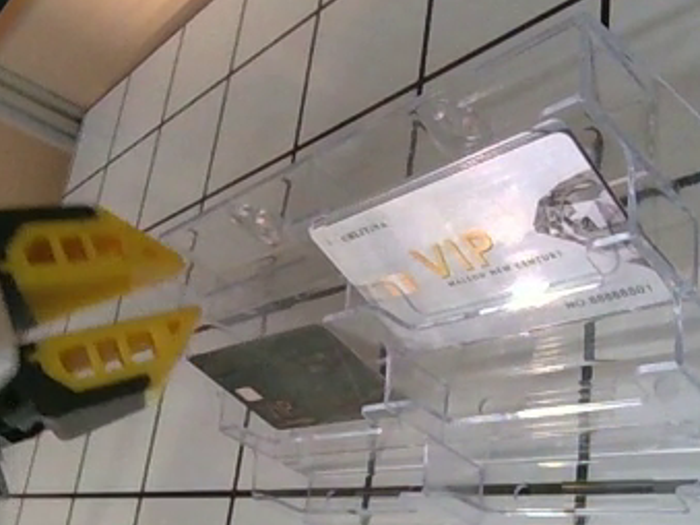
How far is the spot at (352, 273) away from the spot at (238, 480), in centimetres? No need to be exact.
Approx. 19 cm.

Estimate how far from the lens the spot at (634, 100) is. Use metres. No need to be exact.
Approx. 0.31 m.

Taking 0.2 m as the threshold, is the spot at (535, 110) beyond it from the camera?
Yes.

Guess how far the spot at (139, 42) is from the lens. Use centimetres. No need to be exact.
Approx. 80 cm.

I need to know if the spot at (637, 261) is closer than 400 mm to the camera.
Yes.

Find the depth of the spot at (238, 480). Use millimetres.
Approx. 401 mm.

